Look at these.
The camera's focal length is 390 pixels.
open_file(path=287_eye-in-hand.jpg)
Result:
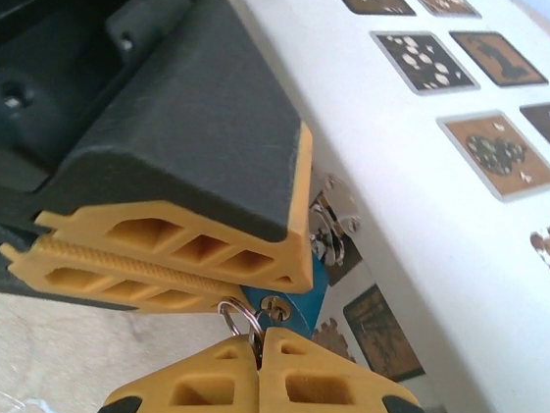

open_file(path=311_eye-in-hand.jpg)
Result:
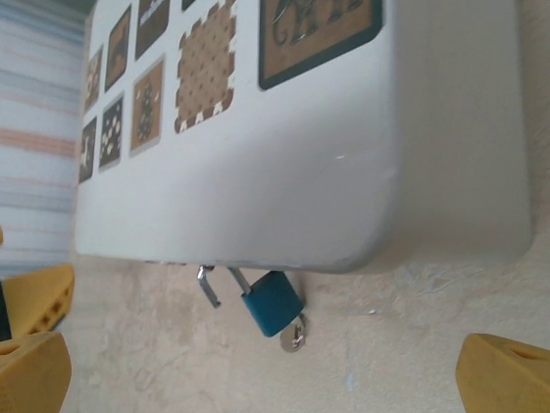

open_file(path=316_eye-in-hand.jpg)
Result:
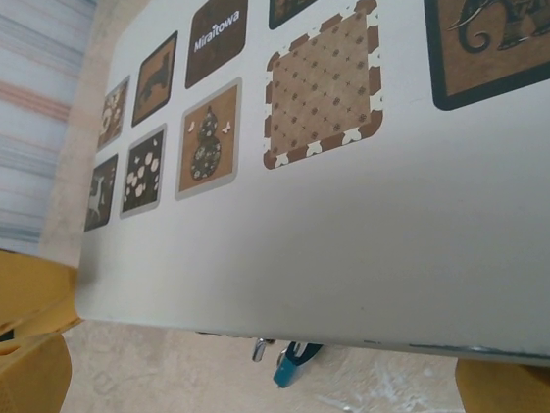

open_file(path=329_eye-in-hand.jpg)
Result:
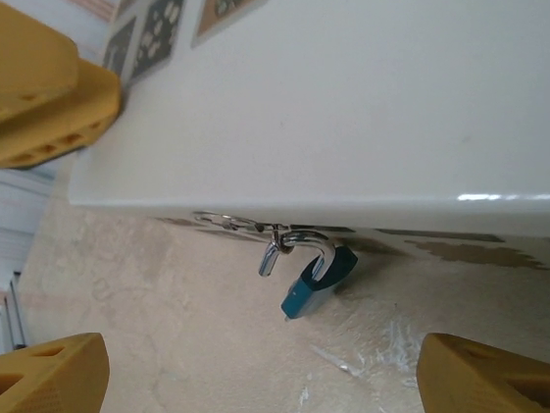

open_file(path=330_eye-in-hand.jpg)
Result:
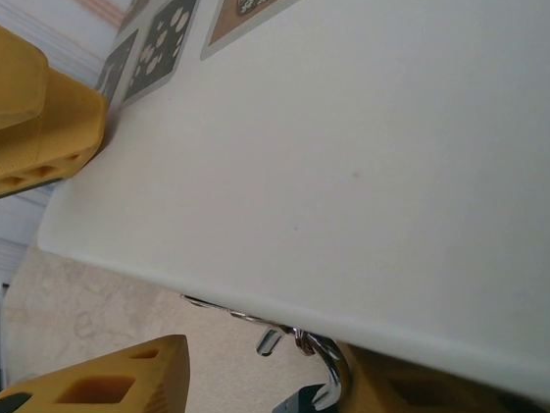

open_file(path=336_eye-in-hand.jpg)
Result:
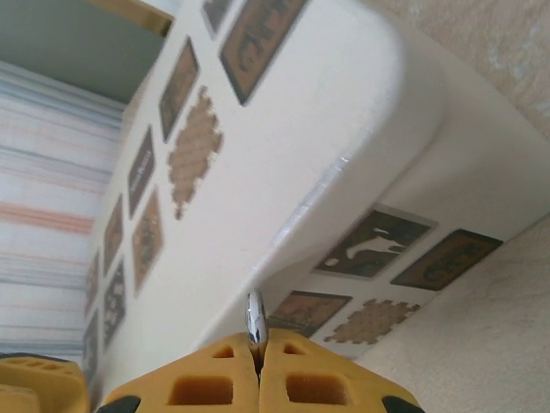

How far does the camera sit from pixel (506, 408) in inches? about 4.7 inches
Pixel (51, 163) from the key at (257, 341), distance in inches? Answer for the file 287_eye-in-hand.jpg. about 2.3 inches
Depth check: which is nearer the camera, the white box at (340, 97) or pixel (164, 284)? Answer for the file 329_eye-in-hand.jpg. the white box at (340, 97)
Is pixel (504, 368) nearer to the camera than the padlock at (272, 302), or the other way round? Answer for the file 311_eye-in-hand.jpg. pixel (504, 368)
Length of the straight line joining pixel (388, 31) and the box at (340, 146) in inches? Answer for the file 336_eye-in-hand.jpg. about 0.9 inches
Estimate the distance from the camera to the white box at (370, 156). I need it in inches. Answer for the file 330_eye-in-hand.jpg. about 1.5 inches
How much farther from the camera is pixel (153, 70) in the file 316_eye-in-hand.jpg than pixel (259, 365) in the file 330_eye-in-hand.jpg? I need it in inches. 1.7 inches
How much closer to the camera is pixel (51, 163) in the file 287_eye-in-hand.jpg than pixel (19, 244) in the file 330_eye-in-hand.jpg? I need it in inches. 22.2 inches
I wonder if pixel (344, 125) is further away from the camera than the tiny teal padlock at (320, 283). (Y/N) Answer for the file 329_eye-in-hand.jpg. N
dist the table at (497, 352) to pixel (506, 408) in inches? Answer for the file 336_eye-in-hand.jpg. about 0.6 inches
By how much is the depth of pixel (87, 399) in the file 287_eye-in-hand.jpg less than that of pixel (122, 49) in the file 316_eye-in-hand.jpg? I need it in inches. 3.7 inches
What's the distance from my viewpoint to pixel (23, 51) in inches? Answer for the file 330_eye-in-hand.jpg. about 3.2 inches
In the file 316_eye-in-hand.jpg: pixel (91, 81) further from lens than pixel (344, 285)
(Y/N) Y
